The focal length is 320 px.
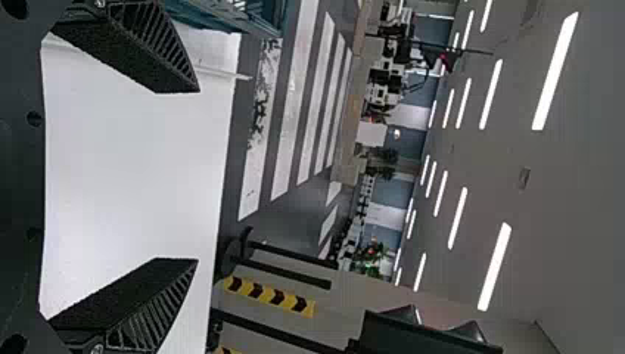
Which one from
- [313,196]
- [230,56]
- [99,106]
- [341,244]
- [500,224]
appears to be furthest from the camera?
[341,244]

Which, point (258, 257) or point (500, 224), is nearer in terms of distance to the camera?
point (258, 257)

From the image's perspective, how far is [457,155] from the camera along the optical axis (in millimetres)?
7528

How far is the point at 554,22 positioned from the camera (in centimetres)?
386.9

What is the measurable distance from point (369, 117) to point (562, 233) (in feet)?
22.501

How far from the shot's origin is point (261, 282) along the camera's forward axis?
273.6 centimetres

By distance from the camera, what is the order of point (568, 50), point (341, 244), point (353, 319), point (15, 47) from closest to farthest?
point (15, 47) < point (353, 319) < point (568, 50) < point (341, 244)

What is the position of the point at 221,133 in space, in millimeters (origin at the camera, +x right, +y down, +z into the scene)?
(-200, -93, 704)

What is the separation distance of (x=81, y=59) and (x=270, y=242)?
352.7 centimetres

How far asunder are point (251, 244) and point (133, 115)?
104.58 inches

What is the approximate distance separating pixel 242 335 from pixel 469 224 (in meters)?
4.287

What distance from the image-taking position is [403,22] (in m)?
8.398

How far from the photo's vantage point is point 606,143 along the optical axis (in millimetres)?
2460

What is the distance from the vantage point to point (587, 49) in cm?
302.9

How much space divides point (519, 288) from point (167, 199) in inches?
147.88

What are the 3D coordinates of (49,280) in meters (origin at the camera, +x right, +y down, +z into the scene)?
(-0.321, 0.129, 0.386)

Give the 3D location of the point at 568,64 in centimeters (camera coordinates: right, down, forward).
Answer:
(267.8, -116.9, 331.8)

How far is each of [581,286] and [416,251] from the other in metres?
7.755

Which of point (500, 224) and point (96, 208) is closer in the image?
point (96, 208)

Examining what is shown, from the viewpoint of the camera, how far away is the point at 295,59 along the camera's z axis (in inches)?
126.54

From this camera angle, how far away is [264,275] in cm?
282.3

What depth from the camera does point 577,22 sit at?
332.5cm

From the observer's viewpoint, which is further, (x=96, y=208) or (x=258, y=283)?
(x=258, y=283)
